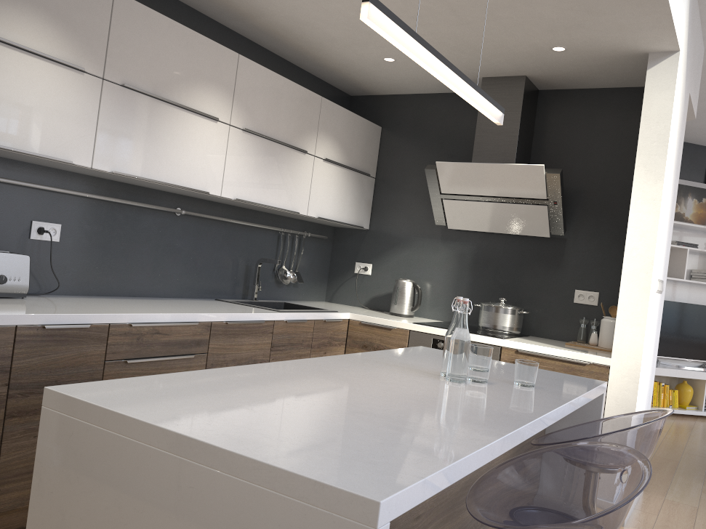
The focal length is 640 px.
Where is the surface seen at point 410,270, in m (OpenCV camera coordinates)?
(0.42, 0.05, 4.75)

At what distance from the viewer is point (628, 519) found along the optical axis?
346 centimetres

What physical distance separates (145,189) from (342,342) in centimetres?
160

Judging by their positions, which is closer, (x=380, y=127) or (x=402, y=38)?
(x=402, y=38)

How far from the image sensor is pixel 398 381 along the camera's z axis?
1917 mm

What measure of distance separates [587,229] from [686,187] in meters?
3.85

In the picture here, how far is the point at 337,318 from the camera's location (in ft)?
13.7

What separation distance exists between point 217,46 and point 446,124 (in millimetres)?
1899

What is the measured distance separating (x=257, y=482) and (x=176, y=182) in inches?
96.9

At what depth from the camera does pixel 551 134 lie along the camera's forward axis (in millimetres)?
4277

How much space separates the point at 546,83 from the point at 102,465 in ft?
12.4

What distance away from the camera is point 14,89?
8.23ft

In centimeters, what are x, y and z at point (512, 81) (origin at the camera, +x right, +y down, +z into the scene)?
(102, -117, 411)

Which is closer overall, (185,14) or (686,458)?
(185,14)

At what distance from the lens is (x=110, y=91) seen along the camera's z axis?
2875 millimetres

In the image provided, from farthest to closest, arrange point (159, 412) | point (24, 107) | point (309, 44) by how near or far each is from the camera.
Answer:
1. point (309, 44)
2. point (24, 107)
3. point (159, 412)

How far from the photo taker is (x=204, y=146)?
3395mm

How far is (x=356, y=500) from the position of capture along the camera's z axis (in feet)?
3.10

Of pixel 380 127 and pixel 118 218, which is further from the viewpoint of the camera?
pixel 380 127

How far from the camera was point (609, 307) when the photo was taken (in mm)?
3998

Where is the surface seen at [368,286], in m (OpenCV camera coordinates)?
(0.12, 0.17, 4.92)

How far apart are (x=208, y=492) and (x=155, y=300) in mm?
2527

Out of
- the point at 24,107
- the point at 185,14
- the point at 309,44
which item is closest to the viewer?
the point at 24,107
